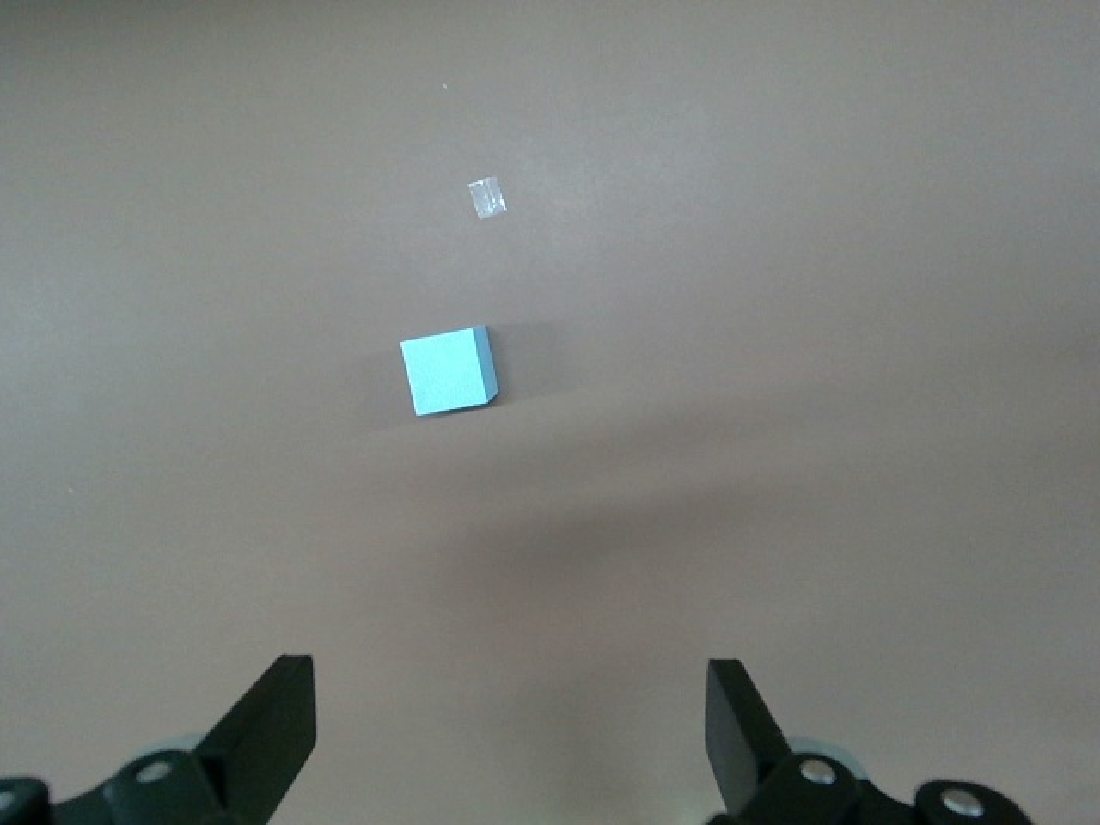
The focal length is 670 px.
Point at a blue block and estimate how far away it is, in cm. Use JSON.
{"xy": [449, 365], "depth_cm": 51.9}
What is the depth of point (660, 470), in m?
0.59
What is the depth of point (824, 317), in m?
0.56
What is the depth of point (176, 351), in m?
0.59
